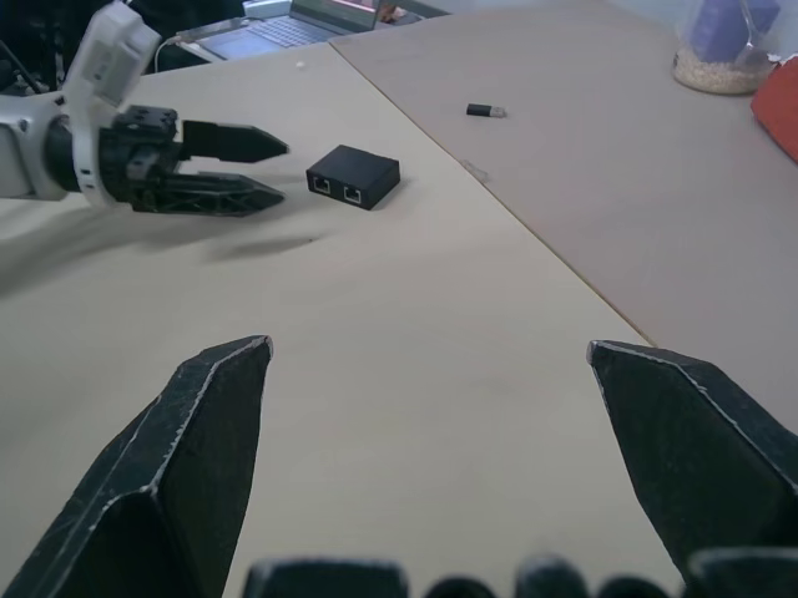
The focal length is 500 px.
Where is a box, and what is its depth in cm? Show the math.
Position in the image: (353, 176)
Edge pixels: (315, 163), (393, 189)
Apparent size = √((393 − 315)² + (189 − 163)²) = 82 px
Physical size ≈ 6.0 cm
Distance from the camera = focal length × physical size / apparent size = 500 × 6.0 / 82 = 36.6 cm
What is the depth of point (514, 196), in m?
0.356
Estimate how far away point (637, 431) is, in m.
0.085
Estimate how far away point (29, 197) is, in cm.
31.9
